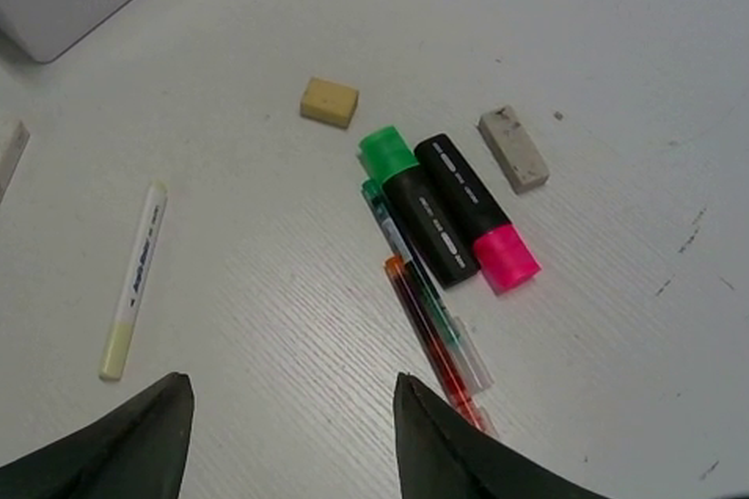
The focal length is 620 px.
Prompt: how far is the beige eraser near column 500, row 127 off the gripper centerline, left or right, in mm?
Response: Something like 118 millimeters to the right.

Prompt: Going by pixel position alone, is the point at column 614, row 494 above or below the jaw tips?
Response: In the picture, the point at column 614, row 494 is below the jaw tips.

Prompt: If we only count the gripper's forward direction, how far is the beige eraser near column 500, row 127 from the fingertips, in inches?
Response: 9.9 inches in the pointing direction.

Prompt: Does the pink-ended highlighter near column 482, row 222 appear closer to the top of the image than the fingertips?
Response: Yes.

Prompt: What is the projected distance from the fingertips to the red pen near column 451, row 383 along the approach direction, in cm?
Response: About 10.4 centimeters.

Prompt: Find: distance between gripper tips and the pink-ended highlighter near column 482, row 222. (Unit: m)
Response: Something like 0.239 meters.

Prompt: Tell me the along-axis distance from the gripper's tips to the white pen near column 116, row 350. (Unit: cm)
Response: Close to 12.1 centimeters.

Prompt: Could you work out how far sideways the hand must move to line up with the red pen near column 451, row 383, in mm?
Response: 78 millimeters to the right to line up with the red pen near column 451, row 383.

